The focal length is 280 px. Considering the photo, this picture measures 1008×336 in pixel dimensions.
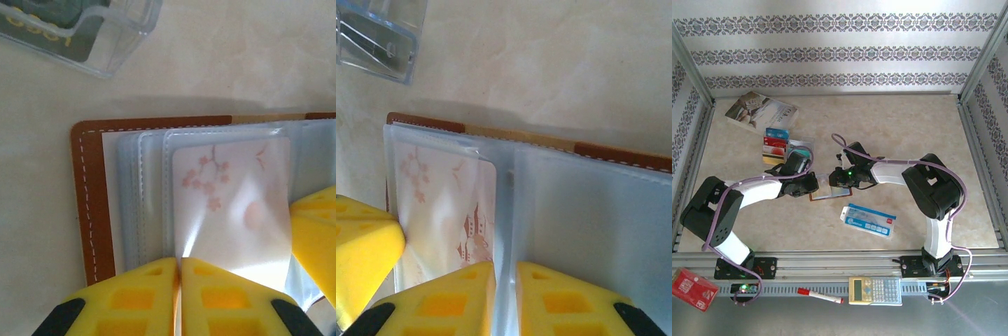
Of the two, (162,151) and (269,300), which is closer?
(269,300)

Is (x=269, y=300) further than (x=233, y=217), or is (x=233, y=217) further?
(x=233, y=217)

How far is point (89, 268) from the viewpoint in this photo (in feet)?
0.30

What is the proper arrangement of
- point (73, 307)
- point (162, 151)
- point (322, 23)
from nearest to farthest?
point (73, 307)
point (162, 151)
point (322, 23)

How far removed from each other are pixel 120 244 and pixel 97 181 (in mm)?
23

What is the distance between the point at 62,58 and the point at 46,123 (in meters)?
0.02

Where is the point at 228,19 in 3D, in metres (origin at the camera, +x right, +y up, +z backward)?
(0.023, 0.057, -0.105)

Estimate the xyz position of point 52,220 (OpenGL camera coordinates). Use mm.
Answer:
(-36, -16, -87)

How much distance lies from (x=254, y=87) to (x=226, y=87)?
0.048 feet

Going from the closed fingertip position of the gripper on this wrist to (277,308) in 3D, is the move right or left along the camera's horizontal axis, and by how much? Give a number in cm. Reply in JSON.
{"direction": "right", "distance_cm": 2.1}

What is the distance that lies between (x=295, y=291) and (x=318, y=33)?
0.12 metres

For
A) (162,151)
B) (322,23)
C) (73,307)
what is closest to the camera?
(73,307)

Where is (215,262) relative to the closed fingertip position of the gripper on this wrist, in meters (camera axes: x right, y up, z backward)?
(0.014, 0.001, -0.005)

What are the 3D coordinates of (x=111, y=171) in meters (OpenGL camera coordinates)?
(-0.018, -0.001, -0.089)

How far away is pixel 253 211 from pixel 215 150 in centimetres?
3.0

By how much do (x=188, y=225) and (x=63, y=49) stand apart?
0.216 feet

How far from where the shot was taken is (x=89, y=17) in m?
0.06

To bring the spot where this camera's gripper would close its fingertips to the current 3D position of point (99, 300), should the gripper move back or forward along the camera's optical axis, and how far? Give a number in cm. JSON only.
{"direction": "back", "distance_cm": 3.0}

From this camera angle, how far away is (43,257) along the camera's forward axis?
8.7cm

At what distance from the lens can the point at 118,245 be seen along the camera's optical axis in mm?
94

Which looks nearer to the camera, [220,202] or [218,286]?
[218,286]

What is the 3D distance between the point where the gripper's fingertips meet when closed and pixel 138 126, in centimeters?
5.1

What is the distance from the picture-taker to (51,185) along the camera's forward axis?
8.5cm

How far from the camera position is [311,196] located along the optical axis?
0.12 metres

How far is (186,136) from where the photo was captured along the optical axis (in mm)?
87

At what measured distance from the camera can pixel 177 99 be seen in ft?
0.33

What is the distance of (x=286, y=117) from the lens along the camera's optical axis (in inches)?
4.92
